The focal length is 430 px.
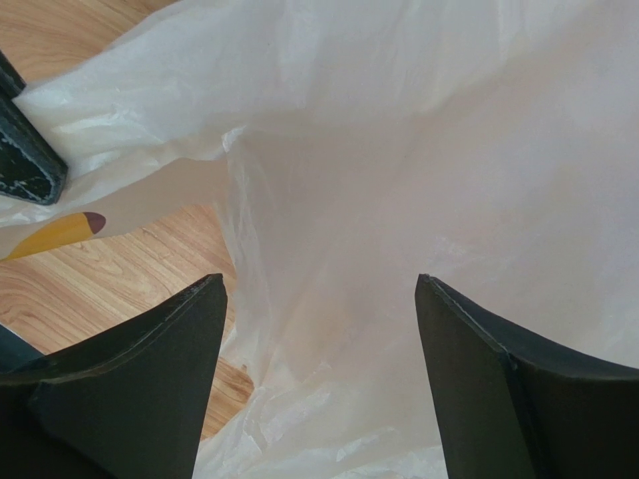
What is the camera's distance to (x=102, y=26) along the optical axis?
328 millimetres

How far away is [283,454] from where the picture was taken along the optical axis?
11.46 inches

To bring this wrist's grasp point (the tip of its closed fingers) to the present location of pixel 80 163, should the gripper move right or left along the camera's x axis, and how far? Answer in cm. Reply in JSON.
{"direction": "left", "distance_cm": 6.0}

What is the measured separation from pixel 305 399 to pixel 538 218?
202 millimetres

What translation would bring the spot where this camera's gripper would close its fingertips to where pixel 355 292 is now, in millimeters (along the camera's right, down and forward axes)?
(26, 21, 154)

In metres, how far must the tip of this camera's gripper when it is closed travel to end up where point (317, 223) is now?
0.162

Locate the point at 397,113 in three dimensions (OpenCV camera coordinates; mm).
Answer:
(53, -86, 292)

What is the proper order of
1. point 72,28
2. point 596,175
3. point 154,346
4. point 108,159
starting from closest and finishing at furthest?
point 154,346
point 108,159
point 596,175
point 72,28

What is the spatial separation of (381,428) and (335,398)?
36 mm

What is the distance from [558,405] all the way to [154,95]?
0.346 feet

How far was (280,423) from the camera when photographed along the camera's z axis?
297 mm

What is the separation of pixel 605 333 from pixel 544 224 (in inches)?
3.18

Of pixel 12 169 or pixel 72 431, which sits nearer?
pixel 72 431

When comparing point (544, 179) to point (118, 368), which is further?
point (544, 179)

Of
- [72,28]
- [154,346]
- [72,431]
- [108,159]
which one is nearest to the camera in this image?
[72,431]

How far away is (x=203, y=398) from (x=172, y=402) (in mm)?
26

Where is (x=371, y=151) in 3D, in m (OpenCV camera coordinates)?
(0.036, -0.061, 0.299)

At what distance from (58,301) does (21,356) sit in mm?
52

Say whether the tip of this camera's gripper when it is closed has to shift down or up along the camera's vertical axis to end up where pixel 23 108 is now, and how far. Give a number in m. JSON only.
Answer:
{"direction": "up", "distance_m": 0.046}

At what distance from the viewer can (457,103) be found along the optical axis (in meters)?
0.295

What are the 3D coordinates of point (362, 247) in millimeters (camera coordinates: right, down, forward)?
(31, 6, 305)

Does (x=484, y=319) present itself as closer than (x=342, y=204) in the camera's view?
Yes

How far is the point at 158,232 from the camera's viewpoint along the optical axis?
31.9cm

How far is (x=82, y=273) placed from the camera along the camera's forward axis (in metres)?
0.318

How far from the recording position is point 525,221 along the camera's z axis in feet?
0.944

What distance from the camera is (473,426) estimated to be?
0.309 feet

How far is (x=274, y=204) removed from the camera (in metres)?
0.308
